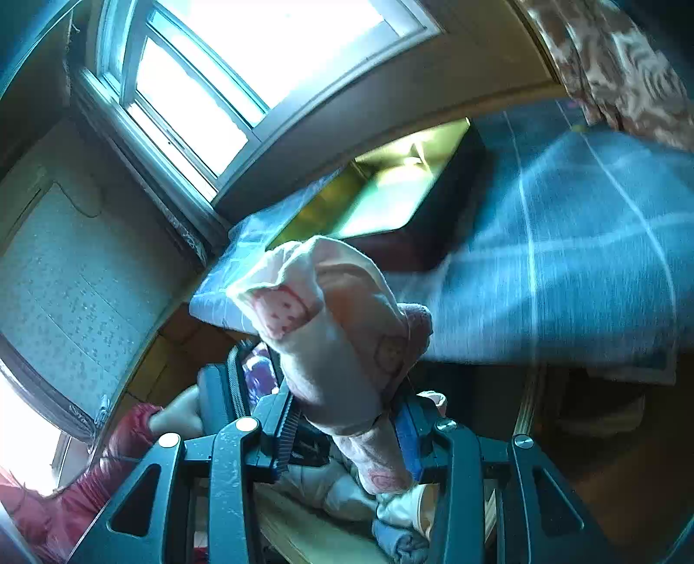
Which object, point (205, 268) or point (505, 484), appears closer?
point (505, 484)

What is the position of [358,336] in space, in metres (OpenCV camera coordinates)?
(0.004, 0.012, 0.091)

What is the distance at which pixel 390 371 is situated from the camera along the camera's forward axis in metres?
0.096

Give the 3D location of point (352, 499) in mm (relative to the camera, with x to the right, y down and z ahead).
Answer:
(9, 282, 307)

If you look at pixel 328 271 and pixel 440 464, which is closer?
pixel 440 464

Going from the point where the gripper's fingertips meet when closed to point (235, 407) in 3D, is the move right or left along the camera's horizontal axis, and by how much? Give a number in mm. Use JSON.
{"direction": "left", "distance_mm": 133}

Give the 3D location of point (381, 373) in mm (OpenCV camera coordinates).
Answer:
(13, 26, 95)

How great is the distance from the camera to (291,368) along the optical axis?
86 mm

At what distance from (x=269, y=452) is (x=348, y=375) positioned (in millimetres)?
37

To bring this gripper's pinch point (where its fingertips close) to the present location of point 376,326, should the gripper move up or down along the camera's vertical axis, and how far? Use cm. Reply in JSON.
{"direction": "up", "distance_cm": 2.8}

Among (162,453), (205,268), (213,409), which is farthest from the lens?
(205,268)

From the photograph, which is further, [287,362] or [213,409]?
[213,409]

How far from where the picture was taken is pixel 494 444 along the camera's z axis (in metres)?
0.066

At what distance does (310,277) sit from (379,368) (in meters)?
0.041

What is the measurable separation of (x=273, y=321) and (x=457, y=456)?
6.7cm

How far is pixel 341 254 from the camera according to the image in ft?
0.296

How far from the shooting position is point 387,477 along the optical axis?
106mm

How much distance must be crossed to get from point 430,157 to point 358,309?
0.416 metres

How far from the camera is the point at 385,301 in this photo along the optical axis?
0.306 feet

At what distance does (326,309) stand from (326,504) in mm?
387

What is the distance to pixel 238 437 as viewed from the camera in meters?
0.066

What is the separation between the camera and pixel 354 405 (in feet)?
0.297

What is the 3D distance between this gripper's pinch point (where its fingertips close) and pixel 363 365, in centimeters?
3.9

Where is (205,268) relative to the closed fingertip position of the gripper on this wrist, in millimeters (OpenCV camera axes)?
(-756, -217, 1161)

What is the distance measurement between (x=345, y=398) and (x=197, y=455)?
5.3 cm

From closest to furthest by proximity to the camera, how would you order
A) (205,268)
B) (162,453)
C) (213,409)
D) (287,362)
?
1. (162,453)
2. (287,362)
3. (213,409)
4. (205,268)

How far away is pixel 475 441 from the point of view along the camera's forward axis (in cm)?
6.4
